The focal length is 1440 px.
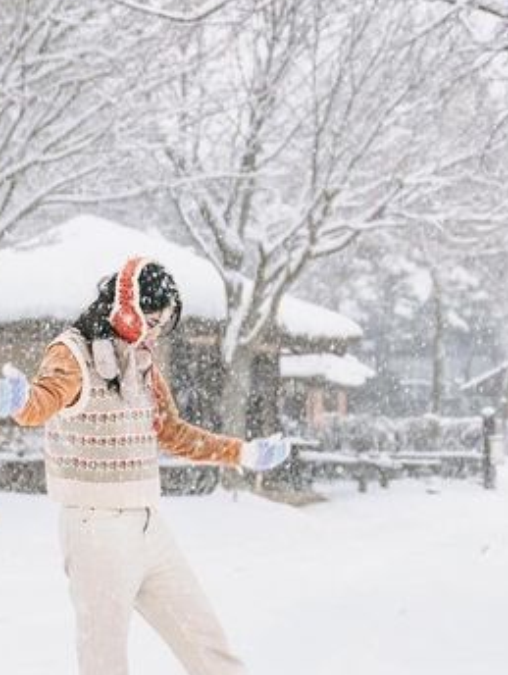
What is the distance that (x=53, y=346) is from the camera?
4849 millimetres

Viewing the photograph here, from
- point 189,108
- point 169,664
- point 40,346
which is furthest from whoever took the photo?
point 40,346

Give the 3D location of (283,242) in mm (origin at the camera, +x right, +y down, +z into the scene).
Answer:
(440, -1419, 21503)

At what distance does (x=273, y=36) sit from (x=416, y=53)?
7.10 feet

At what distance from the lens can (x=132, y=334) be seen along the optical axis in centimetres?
487

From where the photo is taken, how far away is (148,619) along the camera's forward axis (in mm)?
5220

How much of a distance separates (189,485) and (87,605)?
53.5ft

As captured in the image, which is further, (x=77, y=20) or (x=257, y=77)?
(x=257, y=77)

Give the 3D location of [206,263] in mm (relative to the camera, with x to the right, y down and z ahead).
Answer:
(-780, -1220, 23927)

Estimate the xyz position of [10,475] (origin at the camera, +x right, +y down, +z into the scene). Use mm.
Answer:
(-3520, 1999, 20890)

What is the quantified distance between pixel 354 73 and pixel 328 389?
33.0 m

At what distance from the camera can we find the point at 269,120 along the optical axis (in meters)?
22.2

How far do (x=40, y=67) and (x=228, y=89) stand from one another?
4.41 m

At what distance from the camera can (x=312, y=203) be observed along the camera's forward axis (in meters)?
21.0

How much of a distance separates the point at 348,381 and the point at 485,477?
1023 cm

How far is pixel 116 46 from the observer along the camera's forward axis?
17.9 meters

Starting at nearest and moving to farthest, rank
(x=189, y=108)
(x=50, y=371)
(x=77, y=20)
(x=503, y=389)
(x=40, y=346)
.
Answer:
1. (x=50, y=371)
2. (x=77, y=20)
3. (x=189, y=108)
4. (x=40, y=346)
5. (x=503, y=389)

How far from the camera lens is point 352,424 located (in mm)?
37206

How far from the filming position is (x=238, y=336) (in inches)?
876

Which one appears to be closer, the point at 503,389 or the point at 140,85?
the point at 140,85

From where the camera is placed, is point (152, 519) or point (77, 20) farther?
point (77, 20)

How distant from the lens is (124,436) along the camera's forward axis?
4.94m

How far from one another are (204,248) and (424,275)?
30785 mm
